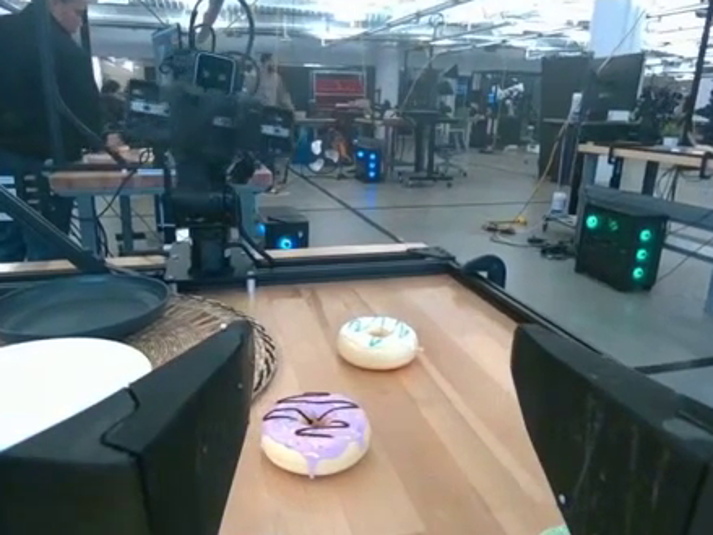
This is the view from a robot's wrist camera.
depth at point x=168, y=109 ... 54 centimetres
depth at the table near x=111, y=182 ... 198 centimetres
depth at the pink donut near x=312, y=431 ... 38 centimetres
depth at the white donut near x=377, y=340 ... 54 centimetres
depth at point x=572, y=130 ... 461 centimetres
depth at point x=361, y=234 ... 407 centimetres
